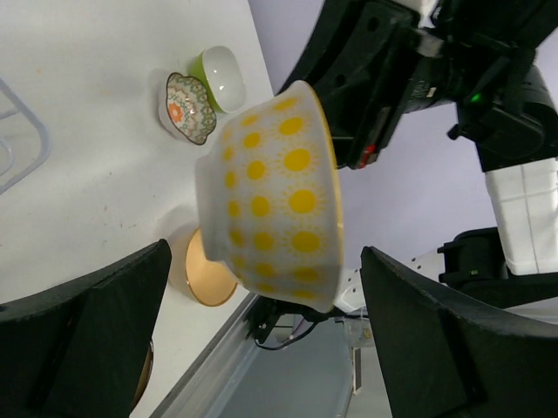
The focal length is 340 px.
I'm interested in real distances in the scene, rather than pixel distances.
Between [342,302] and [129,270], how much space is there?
1.631 feet

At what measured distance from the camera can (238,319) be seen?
0.58 meters

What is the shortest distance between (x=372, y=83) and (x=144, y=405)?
42.6 cm

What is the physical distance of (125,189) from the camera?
41.1 cm

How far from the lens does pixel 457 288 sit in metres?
0.43

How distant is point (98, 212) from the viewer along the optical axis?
376 millimetres

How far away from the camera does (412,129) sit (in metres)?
0.72

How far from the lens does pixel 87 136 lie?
0.37m

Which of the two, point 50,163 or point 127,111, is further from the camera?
point 127,111

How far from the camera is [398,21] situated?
0.581 ft

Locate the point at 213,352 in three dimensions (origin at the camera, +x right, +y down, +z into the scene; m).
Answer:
(-0.097, 0.213, 0.512)

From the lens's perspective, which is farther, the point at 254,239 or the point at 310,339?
the point at 310,339

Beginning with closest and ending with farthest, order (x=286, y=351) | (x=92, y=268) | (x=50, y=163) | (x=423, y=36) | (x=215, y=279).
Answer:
(x=423, y=36), (x=50, y=163), (x=92, y=268), (x=215, y=279), (x=286, y=351)

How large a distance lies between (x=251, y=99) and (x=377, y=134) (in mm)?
511

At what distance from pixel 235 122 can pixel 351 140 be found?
3.86 inches

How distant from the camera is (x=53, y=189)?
1.106ft

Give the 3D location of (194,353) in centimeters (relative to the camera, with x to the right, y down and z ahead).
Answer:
(-11.8, 20.3, 48.3)

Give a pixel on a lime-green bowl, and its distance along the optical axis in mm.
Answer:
[218,77], 571 mm
